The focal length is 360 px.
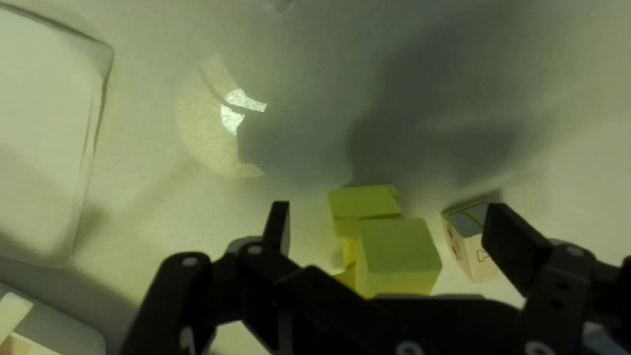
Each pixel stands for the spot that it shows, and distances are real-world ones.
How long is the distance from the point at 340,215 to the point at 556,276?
0.085 m

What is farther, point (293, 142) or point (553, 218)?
point (553, 218)

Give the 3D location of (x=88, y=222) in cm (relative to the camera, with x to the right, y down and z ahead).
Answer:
(-12.1, 2.3, 19.1)

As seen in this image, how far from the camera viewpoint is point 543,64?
0.181m

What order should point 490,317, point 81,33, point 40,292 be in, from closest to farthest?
point 490,317 → point 81,33 → point 40,292

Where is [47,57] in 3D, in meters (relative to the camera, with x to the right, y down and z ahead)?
(-0.118, -0.053, 0.159)

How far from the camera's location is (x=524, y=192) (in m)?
0.208

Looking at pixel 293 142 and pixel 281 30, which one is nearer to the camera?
pixel 281 30

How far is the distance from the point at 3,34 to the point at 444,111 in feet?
0.666

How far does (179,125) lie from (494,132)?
0.534 ft

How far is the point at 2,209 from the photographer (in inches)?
7.22

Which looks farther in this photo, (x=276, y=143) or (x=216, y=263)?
(x=276, y=143)

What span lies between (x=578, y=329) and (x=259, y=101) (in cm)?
14.7

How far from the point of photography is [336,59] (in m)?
0.172

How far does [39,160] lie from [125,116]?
0.049m

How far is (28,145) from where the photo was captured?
6.80 inches

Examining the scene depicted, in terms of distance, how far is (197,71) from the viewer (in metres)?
0.168

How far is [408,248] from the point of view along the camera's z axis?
14.3 centimetres

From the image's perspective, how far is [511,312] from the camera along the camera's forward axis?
9.0 centimetres

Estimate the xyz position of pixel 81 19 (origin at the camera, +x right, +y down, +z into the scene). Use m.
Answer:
(-0.102, -0.069, 0.156)

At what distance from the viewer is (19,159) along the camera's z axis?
17.5 cm

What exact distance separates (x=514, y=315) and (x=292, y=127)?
12.6 cm

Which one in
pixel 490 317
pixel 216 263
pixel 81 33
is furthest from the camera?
pixel 81 33
